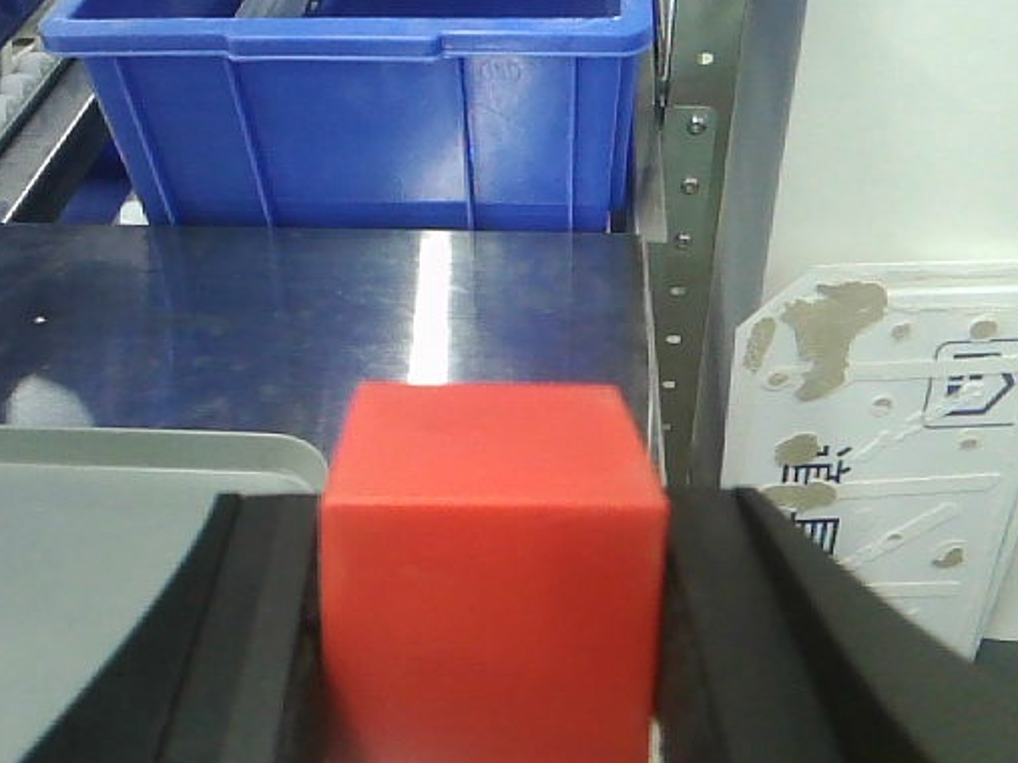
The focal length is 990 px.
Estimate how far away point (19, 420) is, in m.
0.502
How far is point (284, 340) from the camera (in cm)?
54.7
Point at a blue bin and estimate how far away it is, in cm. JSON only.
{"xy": [452, 91], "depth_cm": 57.9}
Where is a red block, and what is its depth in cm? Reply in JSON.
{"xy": [496, 513], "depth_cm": 9.0}
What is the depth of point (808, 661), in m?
0.086
